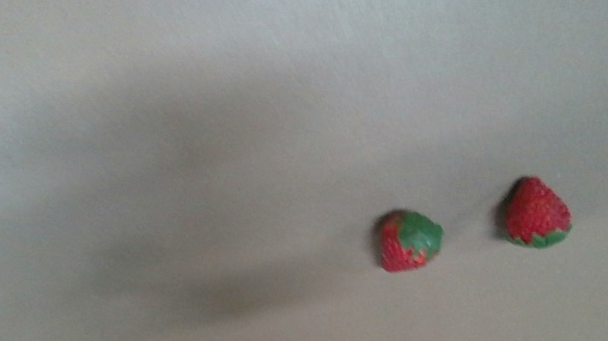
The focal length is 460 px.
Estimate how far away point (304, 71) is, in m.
0.23
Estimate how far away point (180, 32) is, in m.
0.23
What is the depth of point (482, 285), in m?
0.28
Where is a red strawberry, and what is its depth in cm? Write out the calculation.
Pixel: (539, 219)
Edge pixels: (524, 245), (552, 190)
Apparent size = sqrt((552 - 524)^2 + (245 - 190)^2) = 62 px
True size: about 3.2 cm
Distance from the camera = focal length * true size / apparent size = 460 * 3.2 / 62 = 23.7 cm
